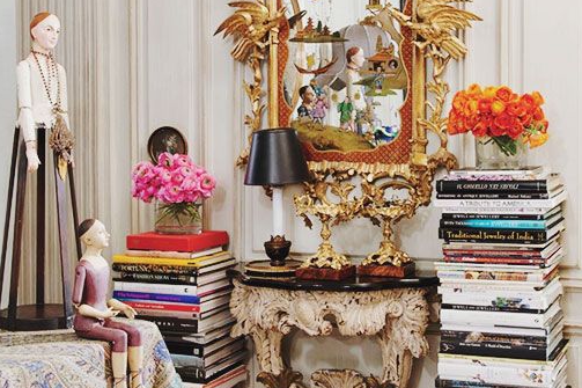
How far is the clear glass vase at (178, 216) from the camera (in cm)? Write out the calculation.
Edge pixels: (155, 219), (202, 218)
Real span ≈ 19.6 cm
Span in the image = √((202 − 155)² + (219 − 218)²) = 47 px
Focal length ≈ 920 px
Depth = focal length × real span ÷ span in the image = 920 × 19.6 ÷ 47 = 383.7 cm
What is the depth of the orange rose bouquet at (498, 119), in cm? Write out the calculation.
Edge pixels: (446, 121), (548, 121)
Real span ≈ 34.4 cm
Span in the image = 548 − 446 = 102 px
Depth = focal length × real span ÷ span in the image = 920 × 34.4 ÷ 102 = 310.3 cm
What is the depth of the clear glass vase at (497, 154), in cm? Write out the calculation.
Edge pixels: (475, 154), (528, 154)
Real span ≈ 18.5 cm
Span in the image = 528 − 475 = 53 px
Depth = focal length × real span ÷ span in the image = 920 × 18.5 ÷ 53 = 321.1 cm
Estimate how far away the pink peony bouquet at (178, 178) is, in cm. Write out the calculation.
Edge pixels: (131, 178), (215, 179)
Real span ≈ 33.9 cm
Span in the image = √((215 − 131)² + (179 − 178)²) = 84 px
Depth = focal length × real span ÷ span in the image = 920 × 33.9 ÷ 84 = 371.3 cm
